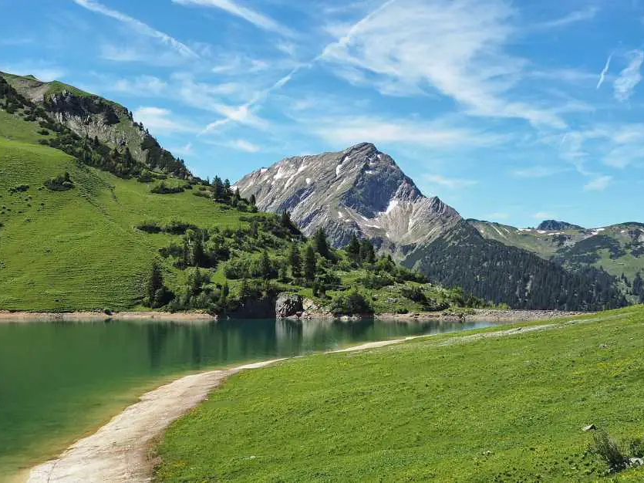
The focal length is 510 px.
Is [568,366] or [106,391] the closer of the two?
[568,366]

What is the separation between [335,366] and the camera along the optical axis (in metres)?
57.6

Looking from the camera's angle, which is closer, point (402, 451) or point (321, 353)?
point (402, 451)

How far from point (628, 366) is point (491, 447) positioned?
14276 millimetres

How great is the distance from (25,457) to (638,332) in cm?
5023

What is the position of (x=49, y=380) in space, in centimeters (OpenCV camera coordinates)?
(-3412, 1749, 6345)

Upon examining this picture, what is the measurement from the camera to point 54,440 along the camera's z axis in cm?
4003

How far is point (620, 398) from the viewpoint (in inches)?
1148

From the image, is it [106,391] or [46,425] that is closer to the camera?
[46,425]

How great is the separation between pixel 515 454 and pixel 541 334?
118ft

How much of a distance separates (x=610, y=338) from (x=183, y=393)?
4242 centimetres

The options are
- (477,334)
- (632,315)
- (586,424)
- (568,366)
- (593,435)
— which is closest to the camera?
(593,435)

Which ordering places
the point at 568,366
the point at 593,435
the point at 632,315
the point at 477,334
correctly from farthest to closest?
the point at 477,334, the point at 632,315, the point at 568,366, the point at 593,435

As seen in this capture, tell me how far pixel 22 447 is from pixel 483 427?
3343 cm

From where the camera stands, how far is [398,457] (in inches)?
1067

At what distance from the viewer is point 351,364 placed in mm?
57114

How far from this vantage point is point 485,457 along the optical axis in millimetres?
24059

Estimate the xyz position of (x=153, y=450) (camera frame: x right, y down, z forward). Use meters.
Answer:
(-11.90, 14.78, 35.73)

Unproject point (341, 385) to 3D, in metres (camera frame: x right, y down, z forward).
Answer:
(1.73, 13.00, 45.88)

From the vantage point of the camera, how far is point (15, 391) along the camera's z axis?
2226 inches

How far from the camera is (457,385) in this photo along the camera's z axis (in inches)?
1542

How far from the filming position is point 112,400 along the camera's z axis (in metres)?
54.6

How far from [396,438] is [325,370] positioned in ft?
81.7
